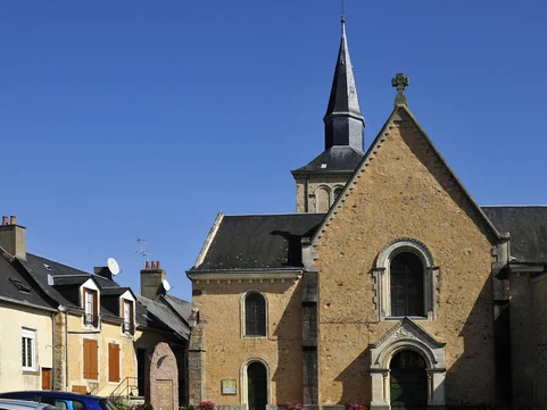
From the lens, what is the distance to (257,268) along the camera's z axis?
3710cm

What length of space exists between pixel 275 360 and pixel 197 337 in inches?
118

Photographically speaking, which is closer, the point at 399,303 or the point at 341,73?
the point at 399,303

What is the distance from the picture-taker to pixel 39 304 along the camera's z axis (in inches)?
1264

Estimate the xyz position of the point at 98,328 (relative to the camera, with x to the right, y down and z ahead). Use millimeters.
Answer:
(-6181, 4375, 35493)

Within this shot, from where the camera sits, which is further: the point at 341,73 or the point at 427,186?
the point at 341,73

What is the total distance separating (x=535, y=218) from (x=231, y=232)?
1177 centimetres

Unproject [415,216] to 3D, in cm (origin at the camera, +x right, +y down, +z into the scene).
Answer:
(510, 41, 3617)

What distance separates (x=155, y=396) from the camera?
33.0 metres

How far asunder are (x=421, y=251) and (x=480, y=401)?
18.2ft

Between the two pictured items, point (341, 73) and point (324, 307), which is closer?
point (324, 307)

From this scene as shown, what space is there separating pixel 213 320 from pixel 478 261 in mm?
9794

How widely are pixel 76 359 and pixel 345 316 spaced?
9.49m

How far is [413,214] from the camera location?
36201 millimetres

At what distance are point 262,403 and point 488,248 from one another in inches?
387

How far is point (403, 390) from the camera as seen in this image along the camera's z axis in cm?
3528

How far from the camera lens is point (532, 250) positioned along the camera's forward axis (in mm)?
37400

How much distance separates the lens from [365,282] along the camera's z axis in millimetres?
36006

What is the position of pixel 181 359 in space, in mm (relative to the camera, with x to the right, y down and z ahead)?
(-4191, 7038, 45799)

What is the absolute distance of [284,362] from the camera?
36.2 meters

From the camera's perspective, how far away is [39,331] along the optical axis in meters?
32.3
